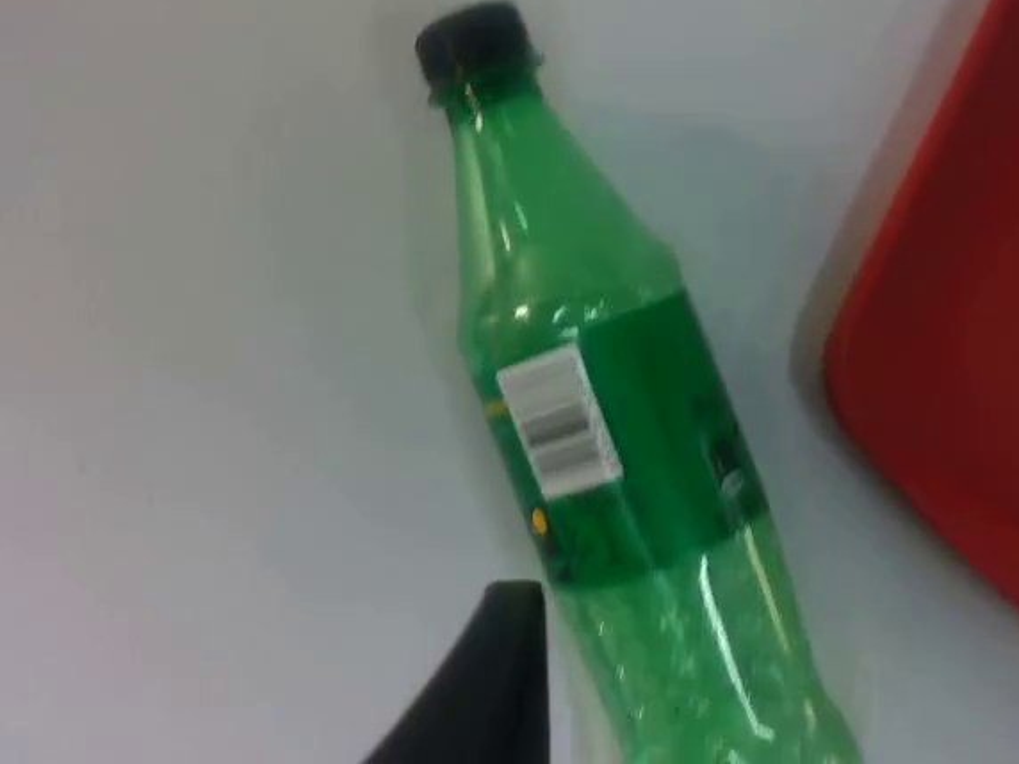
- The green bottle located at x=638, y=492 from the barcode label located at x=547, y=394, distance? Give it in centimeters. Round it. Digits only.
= 3
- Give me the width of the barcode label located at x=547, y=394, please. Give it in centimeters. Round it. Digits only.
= 2
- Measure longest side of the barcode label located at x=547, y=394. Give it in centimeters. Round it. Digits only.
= 3
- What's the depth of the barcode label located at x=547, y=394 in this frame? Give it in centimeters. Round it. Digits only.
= 27
